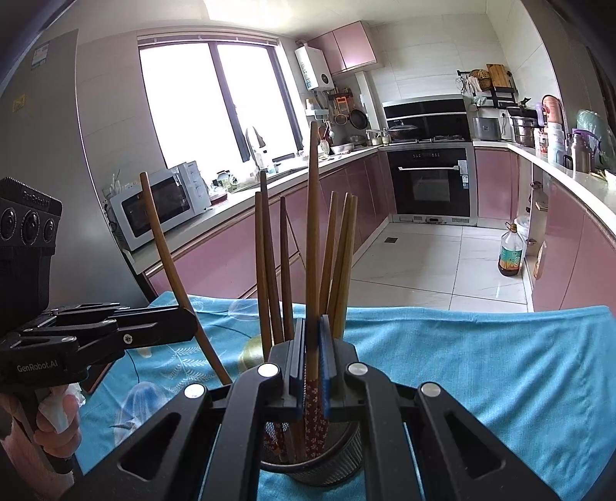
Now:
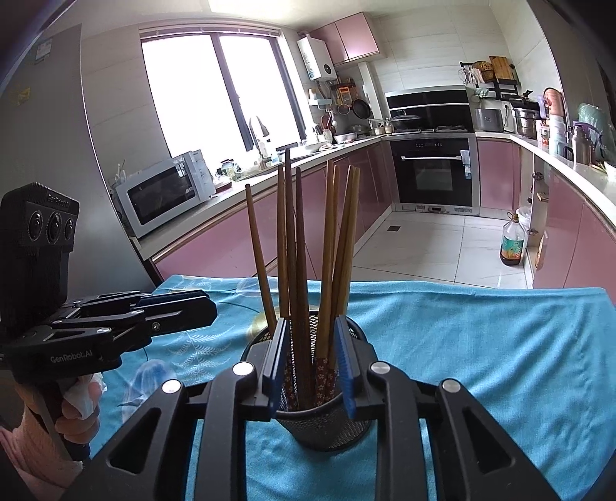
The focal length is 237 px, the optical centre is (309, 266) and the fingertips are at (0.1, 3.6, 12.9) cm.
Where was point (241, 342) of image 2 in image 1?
[233, 370]
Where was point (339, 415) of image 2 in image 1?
[331, 463]
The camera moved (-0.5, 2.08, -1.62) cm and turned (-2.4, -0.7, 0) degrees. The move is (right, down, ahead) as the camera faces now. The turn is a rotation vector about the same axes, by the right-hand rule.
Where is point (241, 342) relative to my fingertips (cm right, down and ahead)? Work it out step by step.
Match in image 1: (233, 370)
Lens distortion: too large to triangulate
Depth: about 30.6 cm
Right of the camera: about -9.4 cm
Down from the camera: about 10.5 cm
Offset = (right, down, depth) - fingertips = (-9.4, 10.5, 30.6) - (0.1, 3.6, 12.9) = (-9.5, 6.9, 17.7) cm
Between the fingers? no
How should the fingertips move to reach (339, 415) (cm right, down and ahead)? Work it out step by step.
Match in image 1: (331, 463)
Lens distortion: too large to triangulate
Depth: about 13.0 cm
Right of the camera: about 1.9 cm
Down from the camera: about 9.6 cm
Offset = (right, down, depth) - fingertips = (1.9, 9.6, 13.0) - (0.1, 3.6, 12.9) = (1.8, 6.0, 0.1) cm
Between the fingers? no
